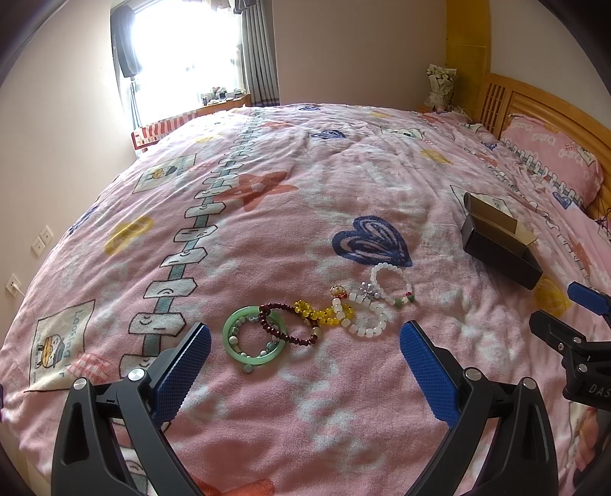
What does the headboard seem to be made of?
Light brown wood
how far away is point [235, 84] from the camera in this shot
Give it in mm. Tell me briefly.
Depth: 1876 mm.
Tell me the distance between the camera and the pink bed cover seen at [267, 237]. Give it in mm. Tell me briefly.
Looks like 355 mm.
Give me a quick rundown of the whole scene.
A bedroom with a large bed under a pink patterned cover, with a few bracelets and an open dark box lying on top. Black gripper jaws with blue pads reach in from the bottom, and there's a bright window with grey curtains at the back left. A wooden headboard and a pink pillow are on the right.
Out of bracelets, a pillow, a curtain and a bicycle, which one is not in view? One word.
Bicycle
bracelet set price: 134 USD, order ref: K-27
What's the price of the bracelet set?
134 USD
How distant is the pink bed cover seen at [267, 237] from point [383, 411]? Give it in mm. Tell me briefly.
Looks like 283 mm.
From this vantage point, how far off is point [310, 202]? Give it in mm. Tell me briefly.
The camera is 419 mm from point [310, 202].
